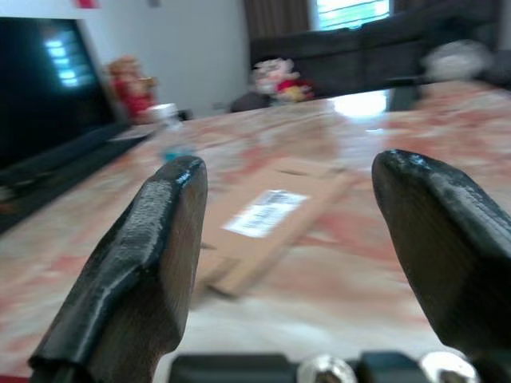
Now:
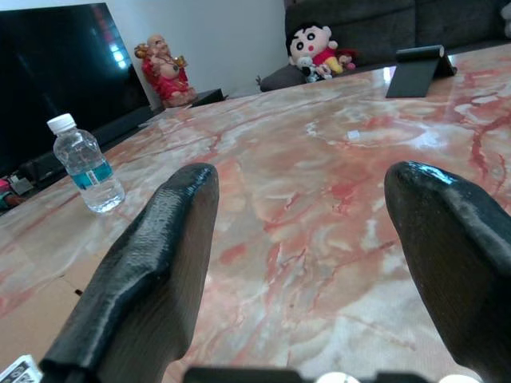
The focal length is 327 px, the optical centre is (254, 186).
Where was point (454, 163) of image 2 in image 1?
[463, 143]
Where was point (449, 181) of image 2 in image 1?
on the gripper
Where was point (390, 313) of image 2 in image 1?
hidden
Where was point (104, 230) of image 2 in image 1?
hidden
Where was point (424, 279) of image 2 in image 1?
on the gripper
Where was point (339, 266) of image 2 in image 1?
hidden
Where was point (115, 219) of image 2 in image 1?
hidden
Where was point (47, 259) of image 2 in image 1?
hidden
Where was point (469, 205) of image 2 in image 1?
on the gripper
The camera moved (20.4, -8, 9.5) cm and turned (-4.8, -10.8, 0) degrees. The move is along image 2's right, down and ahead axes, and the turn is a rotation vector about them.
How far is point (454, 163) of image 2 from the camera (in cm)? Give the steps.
Same point in image 1: (463, 143)
Lens distortion: small
Without the rotation = (463, 143) rotated by (4.8, 10.8, 0) degrees = (568, 105)
Shift in x = 568 - 454 = 114 px
Pixels from centre = 568 - 254 = 314 px
Depth = (focal length * move right - pixels from centre * move ahead) / shift = (327 * 20.4 - 314 * 9.5) / 114 = (6670.8 - 2983) / 114 = 3687.8 / 114 = 32.3 cm
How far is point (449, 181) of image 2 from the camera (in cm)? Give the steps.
Same point in image 1: it moves with the camera, so can't triangulate
Depth ~ 7.4 cm
